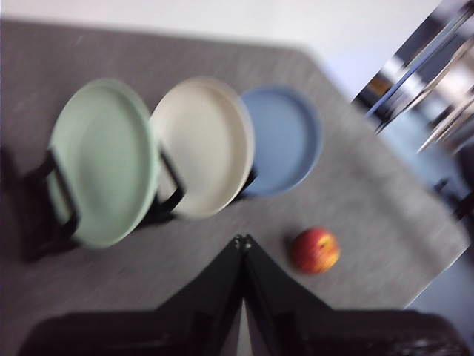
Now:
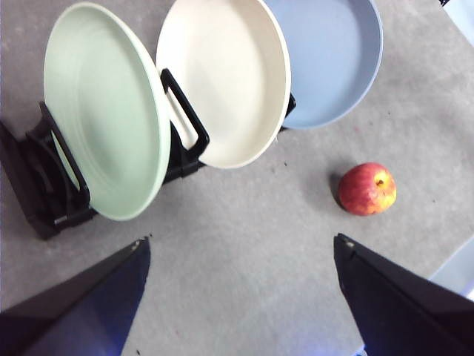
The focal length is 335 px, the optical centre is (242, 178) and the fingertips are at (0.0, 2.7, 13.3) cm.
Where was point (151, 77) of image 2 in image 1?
[149, 136]
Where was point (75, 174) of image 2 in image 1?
[70, 205]
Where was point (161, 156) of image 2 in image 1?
[149, 189]
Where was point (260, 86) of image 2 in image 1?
[229, 156]
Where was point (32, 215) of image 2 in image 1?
[21, 239]
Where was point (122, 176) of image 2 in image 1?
[109, 212]
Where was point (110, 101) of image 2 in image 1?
[109, 154]
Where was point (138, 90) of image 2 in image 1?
[135, 147]
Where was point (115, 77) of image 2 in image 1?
[117, 136]
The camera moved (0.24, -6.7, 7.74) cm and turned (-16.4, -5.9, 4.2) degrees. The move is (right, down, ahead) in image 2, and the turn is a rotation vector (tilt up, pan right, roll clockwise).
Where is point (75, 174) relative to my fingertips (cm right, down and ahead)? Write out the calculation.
In image 1: (70, 205)
Lens distortion: small
Corrected for the turn = (70, 205) rotated by (16.4, 5.9, -4.2) degrees = (109, 120)
Shift in y = 120 - 174 = -54 px
Pixels from centre = 120 - 178 = -58 px
Depth = (focal length * move down - pixels from centre * move ahead) / shift = (335 * (-6.7) - (-58) * 7.74) / (-54) = (-2244.5 - (-448.92)) / (-54) = -1795.58 / (-54) = 33.3 cm
Right of the camera: about -16.4 cm
Down from the camera: about -0.4 cm
From the fingertips = (right, down, depth) - fingertips = (-16.4, -0.4, 33.3) - (0.0, 2.7, 13.3) = (-16.4, -3.1, 20.0) cm
Between the fingers? no
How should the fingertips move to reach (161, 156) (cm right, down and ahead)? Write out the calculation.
In image 1: (149, 189)
Lens distortion: small
Corrected for the turn = (149, 189) rotated by (16.4, 5.9, -4.2) degrees = (181, 98)
Shift in y = 98 - 156 = -58 px
Pixels from centre = 98 - 178 = -80 px
Depth = (focal length * move down - pixels from centre * move ahead) / shift = (335 * (-6.7) - (-80) * 7.74) / (-58) = (-2244.5 - (-619.2)) / (-58) = -1625.3 / (-58) = 28.0 cm
Right of the camera = (x - centre x) * depth / focal length = (161 - 242) * 28.0 / 335 = -6.8 cm
Down from the camera = (y - centre y) * depth / focal length = (156 - 178) * 28.0 / 335 = -1.8 cm
From the fingertips = (right, down, depth) - fingertips = (-6.8, -1.8, 28.0) - (0.0, 2.7, 13.3) = (-6.8, -4.5, 14.7) cm
Between the fingers? no
